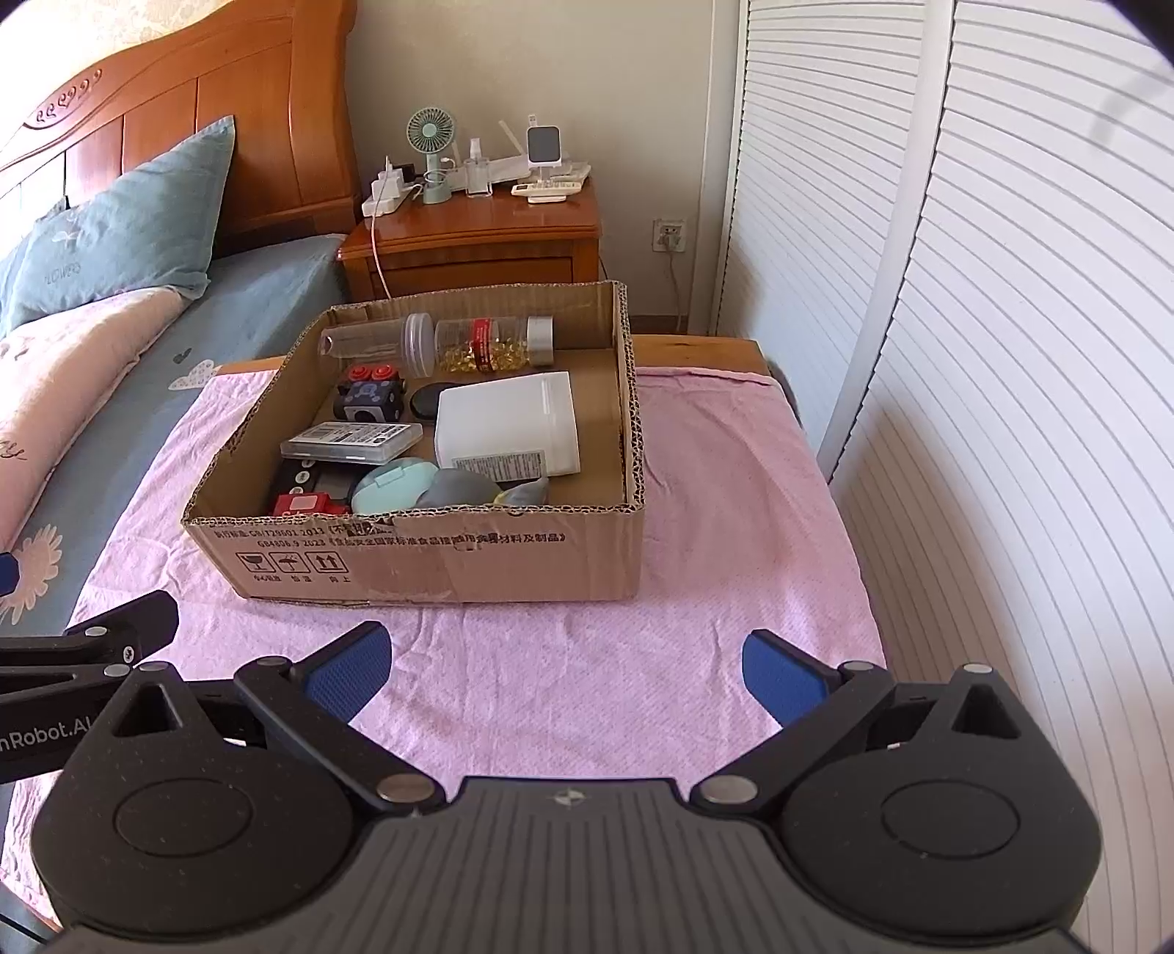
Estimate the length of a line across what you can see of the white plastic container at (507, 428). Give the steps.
Actual span ≈ 8.4 cm
Opposite edges: (435, 432), (576, 422)
Span in the image = √((576 − 435)² + (432 − 422)²) = 141 px
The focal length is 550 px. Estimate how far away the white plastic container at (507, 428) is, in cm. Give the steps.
Depth = focal length × actual span / span in the image = 550 × 8.4 / 141 = 32.8 cm
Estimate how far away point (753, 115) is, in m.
0.877
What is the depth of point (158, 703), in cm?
7.0
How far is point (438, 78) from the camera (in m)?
0.910
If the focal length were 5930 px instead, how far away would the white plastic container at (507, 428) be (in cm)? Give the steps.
Depth = focal length × actual span / span in the image = 5930 × 8.4 / 141 = 353.3 cm
